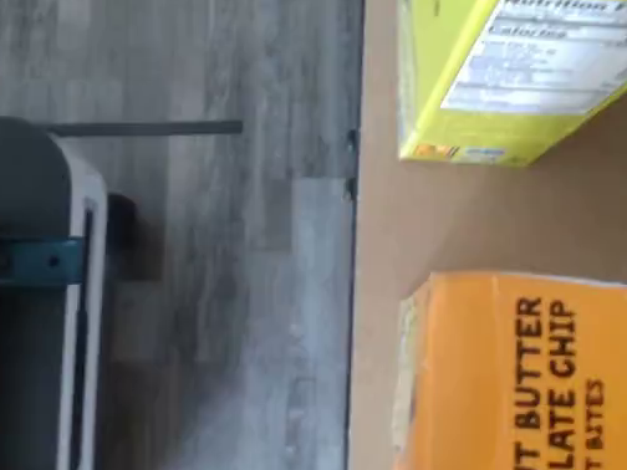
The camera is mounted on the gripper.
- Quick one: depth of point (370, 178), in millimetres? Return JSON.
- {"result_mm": 287}
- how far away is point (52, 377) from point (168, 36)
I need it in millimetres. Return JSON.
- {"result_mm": 563}
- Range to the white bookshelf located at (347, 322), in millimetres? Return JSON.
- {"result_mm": null}
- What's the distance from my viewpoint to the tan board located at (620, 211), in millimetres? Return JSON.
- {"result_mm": 279}
